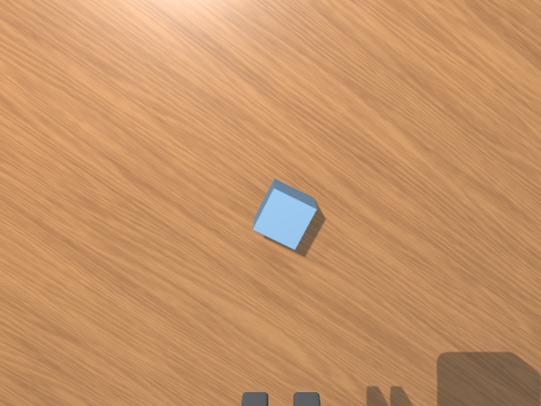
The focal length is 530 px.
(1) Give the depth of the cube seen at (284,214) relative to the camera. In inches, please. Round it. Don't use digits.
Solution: twelve inches
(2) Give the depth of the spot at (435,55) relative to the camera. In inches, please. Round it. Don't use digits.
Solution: twelve inches
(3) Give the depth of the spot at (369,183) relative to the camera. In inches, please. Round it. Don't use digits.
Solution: thirteen inches
